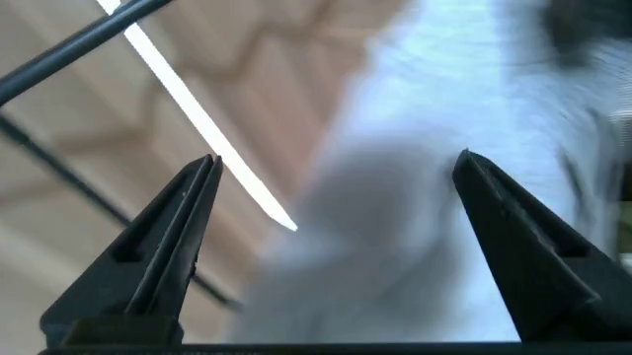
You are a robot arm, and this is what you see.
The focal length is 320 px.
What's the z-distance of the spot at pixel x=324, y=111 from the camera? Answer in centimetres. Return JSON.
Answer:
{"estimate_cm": 73.5}
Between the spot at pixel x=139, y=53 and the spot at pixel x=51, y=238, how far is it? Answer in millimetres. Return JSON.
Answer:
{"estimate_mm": 405}
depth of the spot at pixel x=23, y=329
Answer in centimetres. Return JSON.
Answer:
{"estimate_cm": 70.7}
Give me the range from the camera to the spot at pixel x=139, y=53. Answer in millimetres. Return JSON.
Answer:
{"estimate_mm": 537}
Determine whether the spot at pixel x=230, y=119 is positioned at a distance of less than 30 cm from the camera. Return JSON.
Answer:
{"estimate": false}
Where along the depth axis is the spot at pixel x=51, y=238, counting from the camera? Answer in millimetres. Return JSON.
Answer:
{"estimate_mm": 626}
